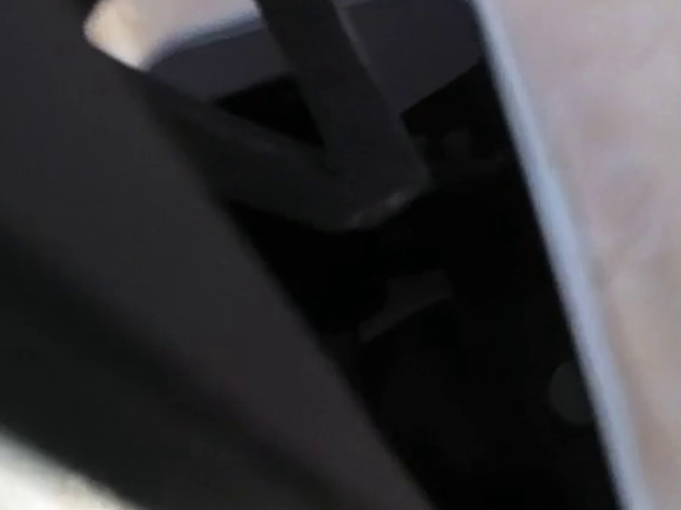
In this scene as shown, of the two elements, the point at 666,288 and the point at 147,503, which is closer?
the point at 147,503

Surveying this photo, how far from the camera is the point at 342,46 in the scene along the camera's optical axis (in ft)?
0.435

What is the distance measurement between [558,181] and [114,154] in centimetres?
13.5

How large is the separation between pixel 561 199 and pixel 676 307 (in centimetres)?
2.9

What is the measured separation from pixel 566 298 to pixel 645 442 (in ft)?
0.095

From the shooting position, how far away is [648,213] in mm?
158

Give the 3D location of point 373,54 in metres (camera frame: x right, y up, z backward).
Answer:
(0.007, 0.040, -0.173)

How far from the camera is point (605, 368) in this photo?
152 millimetres

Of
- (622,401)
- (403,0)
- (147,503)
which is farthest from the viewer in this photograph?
(403,0)

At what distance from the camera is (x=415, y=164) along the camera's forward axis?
14.5 cm

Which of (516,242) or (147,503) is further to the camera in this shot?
(516,242)

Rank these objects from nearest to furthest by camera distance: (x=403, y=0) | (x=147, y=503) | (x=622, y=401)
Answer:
(x=147, y=503), (x=622, y=401), (x=403, y=0)

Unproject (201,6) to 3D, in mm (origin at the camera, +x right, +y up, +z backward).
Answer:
(-30, 54, -187)

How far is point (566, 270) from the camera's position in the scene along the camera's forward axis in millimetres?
158

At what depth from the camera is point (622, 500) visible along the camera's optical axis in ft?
0.478

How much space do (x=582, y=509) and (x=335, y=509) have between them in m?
0.110

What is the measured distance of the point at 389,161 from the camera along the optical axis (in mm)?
144

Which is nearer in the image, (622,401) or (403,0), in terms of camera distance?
(622,401)

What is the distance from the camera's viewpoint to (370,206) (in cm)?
14.9

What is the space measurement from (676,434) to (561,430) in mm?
20

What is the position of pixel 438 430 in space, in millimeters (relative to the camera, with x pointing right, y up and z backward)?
(17, -31, -154)

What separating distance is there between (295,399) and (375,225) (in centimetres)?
12.0

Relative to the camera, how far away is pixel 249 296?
0.149 ft
